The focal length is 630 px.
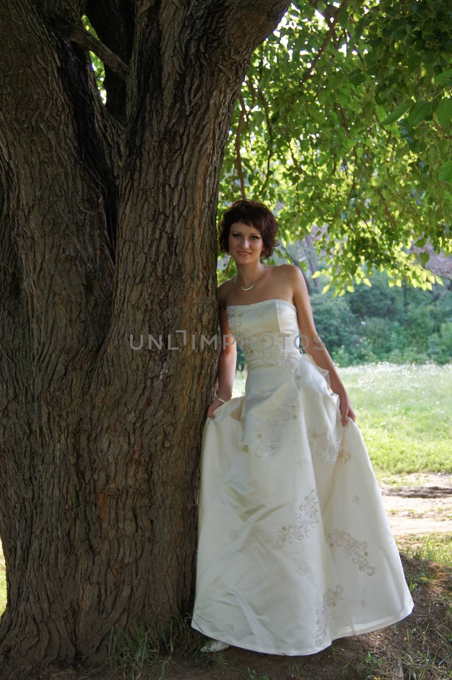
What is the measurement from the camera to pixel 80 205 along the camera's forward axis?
9.81 feet

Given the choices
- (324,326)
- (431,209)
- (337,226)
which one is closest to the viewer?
(431,209)

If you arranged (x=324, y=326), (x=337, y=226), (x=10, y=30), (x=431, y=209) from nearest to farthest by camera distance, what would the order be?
1. (x=10, y=30)
2. (x=431, y=209)
3. (x=337, y=226)
4. (x=324, y=326)

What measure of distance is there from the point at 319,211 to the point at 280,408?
335 cm

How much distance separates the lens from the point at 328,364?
131 inches

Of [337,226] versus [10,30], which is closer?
[10,30]

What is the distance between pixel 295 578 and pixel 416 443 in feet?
22.9

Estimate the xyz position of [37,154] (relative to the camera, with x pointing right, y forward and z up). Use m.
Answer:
(-0.87, 2.89, 0.86)

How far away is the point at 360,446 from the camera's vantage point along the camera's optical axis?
10.2 ft

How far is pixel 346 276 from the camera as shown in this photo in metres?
6.74

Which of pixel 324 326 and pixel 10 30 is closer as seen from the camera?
pixel 10 30

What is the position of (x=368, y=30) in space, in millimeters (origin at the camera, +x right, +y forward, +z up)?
(962, 4230, 2092)

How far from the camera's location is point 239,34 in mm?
2674

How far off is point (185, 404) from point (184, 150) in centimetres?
118

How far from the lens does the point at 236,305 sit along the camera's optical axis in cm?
340

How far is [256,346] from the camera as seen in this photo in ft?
10.9

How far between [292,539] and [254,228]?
1621 mm

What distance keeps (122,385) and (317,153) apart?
439 centimetres

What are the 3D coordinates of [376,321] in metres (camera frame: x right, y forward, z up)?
(4.72, 19.64, 0.58)

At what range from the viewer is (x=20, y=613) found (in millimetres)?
3035

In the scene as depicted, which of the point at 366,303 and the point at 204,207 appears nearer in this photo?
the point at 204,207

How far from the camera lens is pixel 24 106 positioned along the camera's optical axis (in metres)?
2.86

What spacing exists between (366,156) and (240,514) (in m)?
4.56
